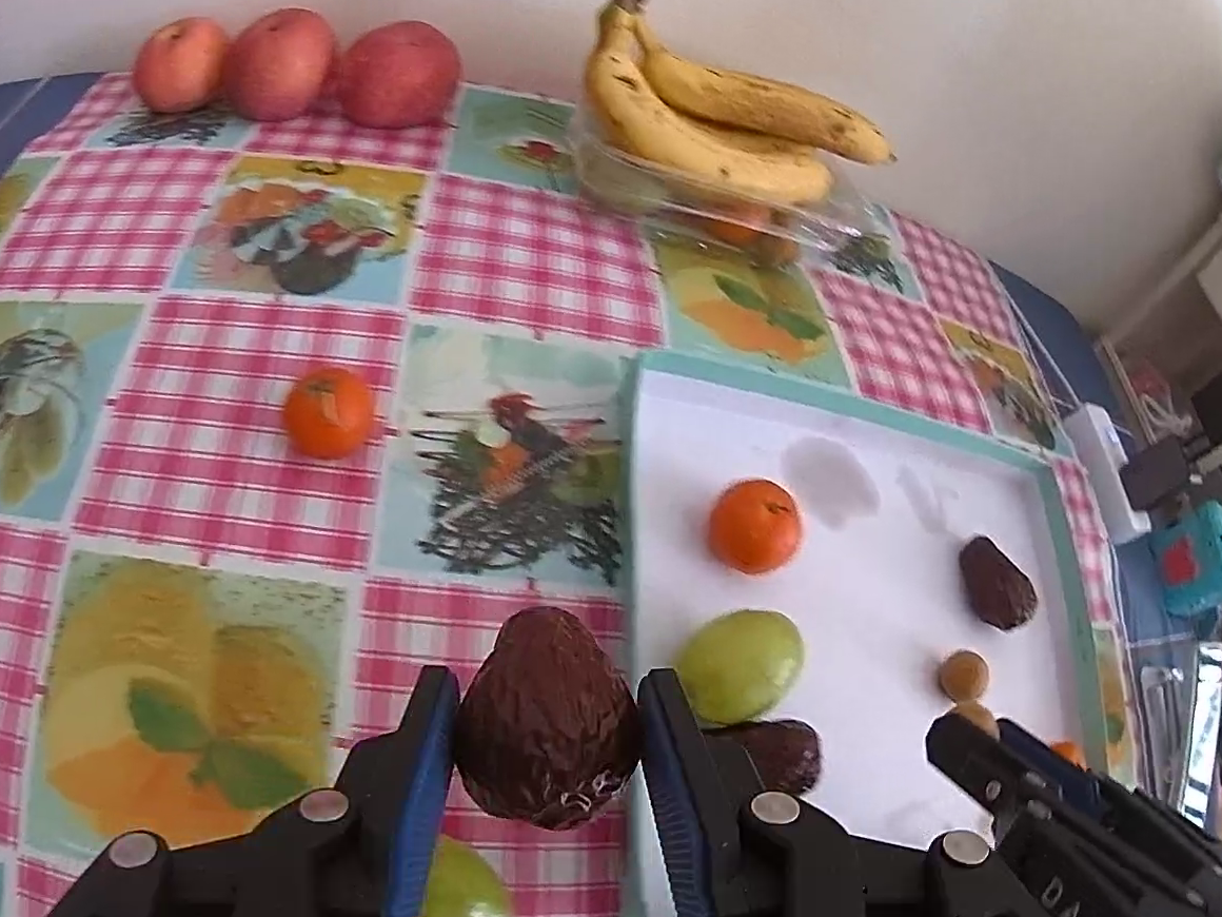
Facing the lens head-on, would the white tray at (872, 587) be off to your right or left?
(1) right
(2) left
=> (2)
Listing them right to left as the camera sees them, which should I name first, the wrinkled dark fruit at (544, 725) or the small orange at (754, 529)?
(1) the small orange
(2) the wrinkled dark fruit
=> (1)
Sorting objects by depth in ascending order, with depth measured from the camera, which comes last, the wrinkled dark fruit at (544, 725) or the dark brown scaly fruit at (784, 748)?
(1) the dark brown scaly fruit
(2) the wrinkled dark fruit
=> (1)
